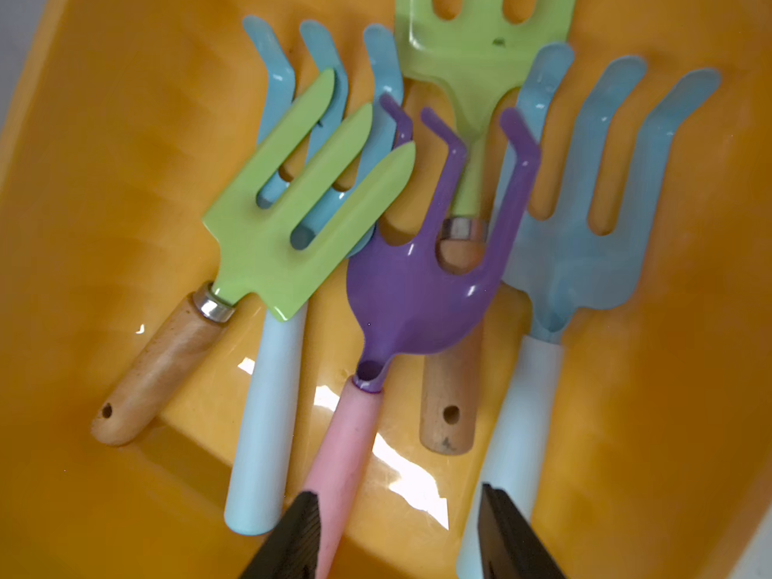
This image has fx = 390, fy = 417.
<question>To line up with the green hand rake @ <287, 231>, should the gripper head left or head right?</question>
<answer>Left</answer>
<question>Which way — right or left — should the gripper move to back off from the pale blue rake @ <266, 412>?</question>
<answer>Right</answer>
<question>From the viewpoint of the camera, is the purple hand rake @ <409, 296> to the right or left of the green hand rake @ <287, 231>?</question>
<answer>Right</answer>
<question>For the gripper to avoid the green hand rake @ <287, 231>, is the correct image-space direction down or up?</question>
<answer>Down</answer>
